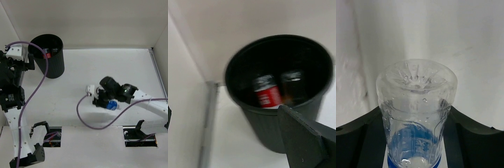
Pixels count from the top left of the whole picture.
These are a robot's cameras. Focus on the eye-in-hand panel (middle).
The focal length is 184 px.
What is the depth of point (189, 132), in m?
0.619
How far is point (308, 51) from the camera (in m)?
0.440
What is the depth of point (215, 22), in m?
0.619
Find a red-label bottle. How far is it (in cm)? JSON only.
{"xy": [267, 95], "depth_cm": 51.1}
